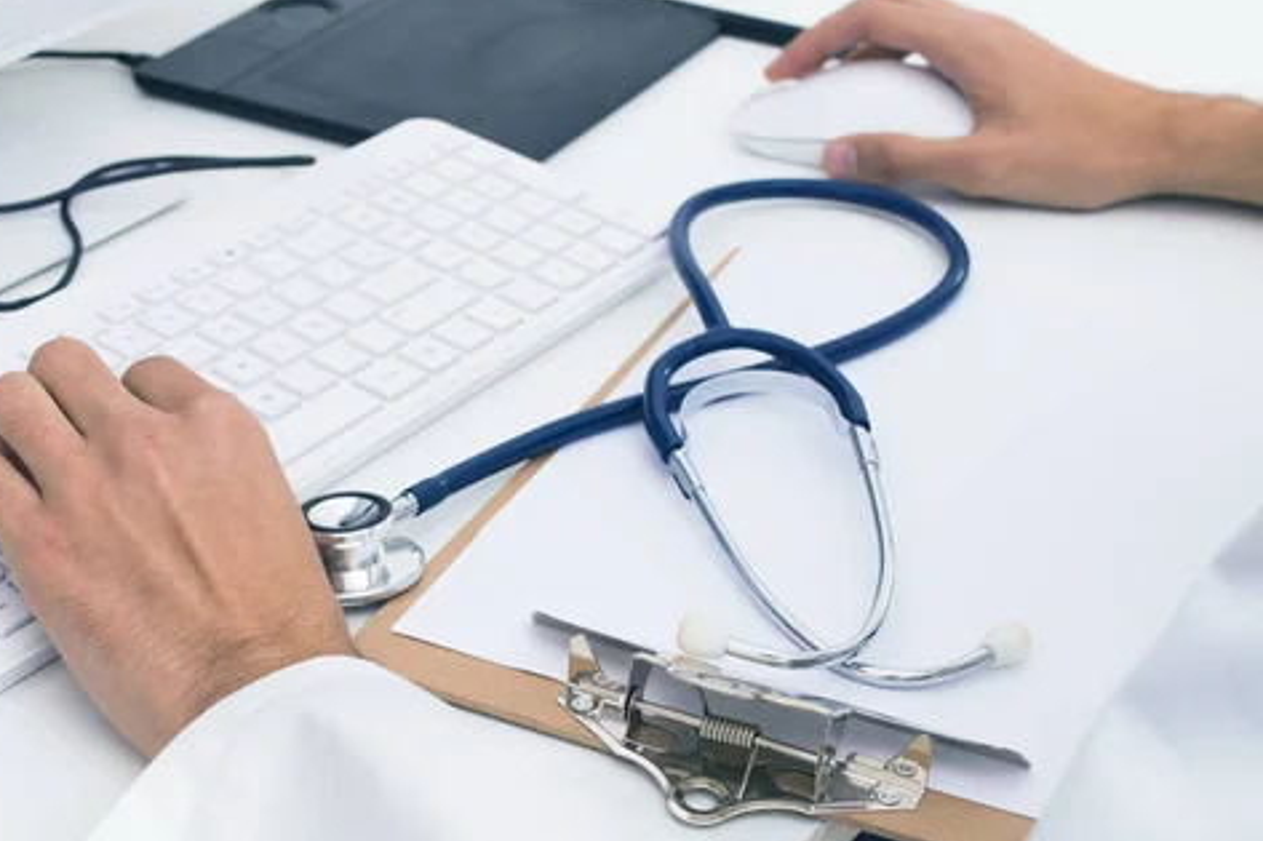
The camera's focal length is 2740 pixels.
**Whats the length of the computer mouse**
10.3 centimetres

**Tell me how wide the stethoscope is.**
16.4 centimetres

**Which has the larger depth value, the clipboard metal clip or the black cable seen at 14,206?**
the black cable

